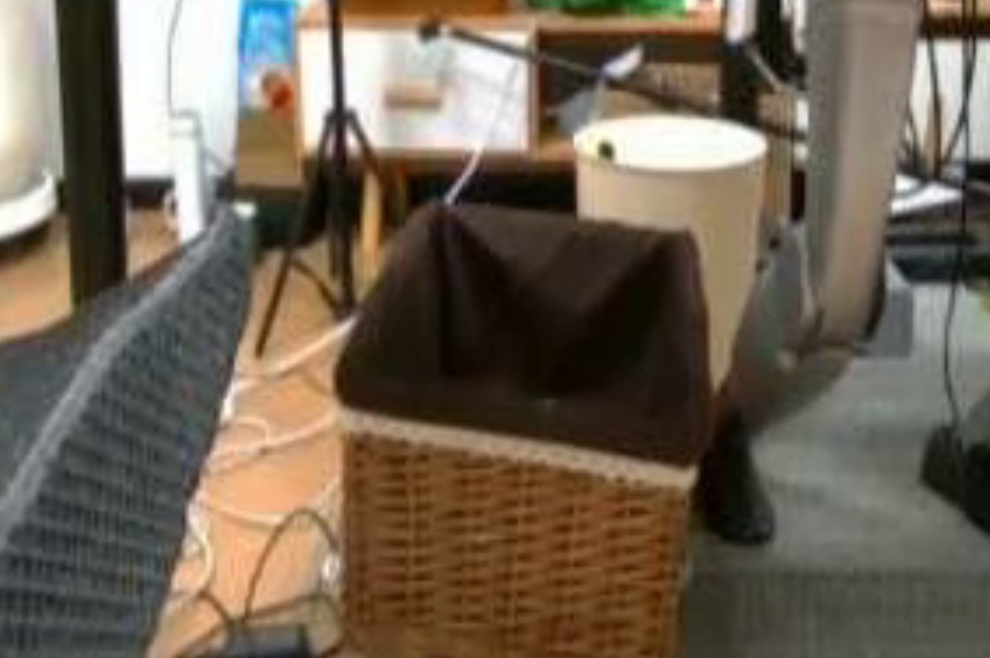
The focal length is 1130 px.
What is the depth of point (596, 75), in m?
2.163
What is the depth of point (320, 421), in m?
1.729
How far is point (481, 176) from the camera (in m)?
2.361
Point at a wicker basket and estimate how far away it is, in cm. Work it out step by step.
Position in the image: (508, 561)
Edge pixels: (348, 536), (675, 592)
Size in the image = sqrt((675 - 348)^2 + (592 - 536)^2) = 332 px
Actual size ≈ 28.6 cm
Distance from the camera = focal length * actual size / size in the image = 1130 * 28.6 / 332 = 97.3 cm
